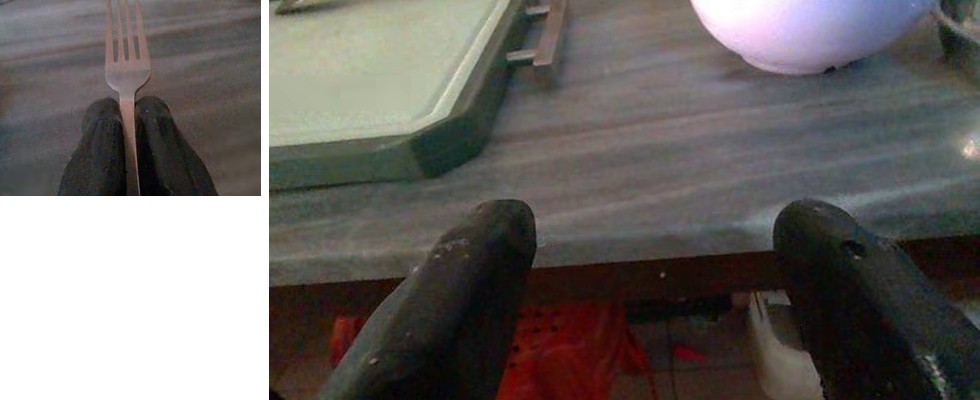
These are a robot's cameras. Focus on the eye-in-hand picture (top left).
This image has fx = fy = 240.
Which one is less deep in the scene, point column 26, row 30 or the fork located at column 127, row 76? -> fork located at column 127, row 76
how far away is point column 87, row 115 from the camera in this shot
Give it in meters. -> 0.085
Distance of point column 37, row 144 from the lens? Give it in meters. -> 0.131
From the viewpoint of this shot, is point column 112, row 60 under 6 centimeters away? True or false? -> False
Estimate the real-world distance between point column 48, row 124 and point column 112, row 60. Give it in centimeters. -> 5.6
